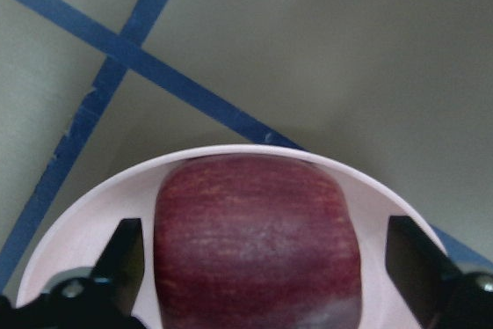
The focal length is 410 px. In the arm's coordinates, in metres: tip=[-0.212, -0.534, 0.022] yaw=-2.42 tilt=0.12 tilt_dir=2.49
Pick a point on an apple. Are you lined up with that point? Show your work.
Apple: pixel (257, 252)
Where the gripper would land: (263, 230)
Error right in the picture ≈ -0.005 m
Error up in the picture ≈ 0.016 m (measured in the arm's xy plane; from this camera angle, the point appears below the landing spot)
Picture right, in the arm's axes = (cos(yaw), sin(yaw)) = (cos(-2.42), sin(-2.42)) = (-0.751, -0.661)
Picture up, in the arm's axes = (-sin(yaw), cos(yaw)) = (0.661, -0.751)
Move = error right * picture right + error up * picture up = -0.005 * (-0.751, -0.661) + 0.016 * (0.661, -0.751) = (0.014, -0.009) m
Goal = tip + move = (-0.212, -0.534) + (0.014, -0.009) = (-0.198, -0.543) m
Length of the move = sqrt(0.014^2 + (-0.009)^2) = 0.017 m
Lined up (within 0.02 m)? 0.017 < 0.02, so yes
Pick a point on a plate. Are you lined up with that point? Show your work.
Plate: pixel (78, 230)
Where the gripper would land: (263, 230)
Error right in the picture ≈ -0.076 m
Error up in the picture ≈ -0.005 m
Picture right, in the arm's axes = (cos(yaw), sin(yaw)) = (cos(-2.42), sin(-2.42)) = (-0.751, -0.661)
Picture up, in the arm's axes = (-sin(yaw), cos(yaw)) = (0.661, -0.751)
Move = error right * picture right + error up * picture up = -0.076 * (-0.751, -0.661) + (-0.005) * (0.661, -0.751) = (0.054, 0.054) m
Goal = tip + move = (-0.212, -0.534) + (0.054, 0.054) = (-0.158, -0.480) m
Length of the move = sqrt(0.054^2 + 0.054^2) = 0.076 m
Lined up (within 0.02 m)? 0.076 >= 0.02, so no
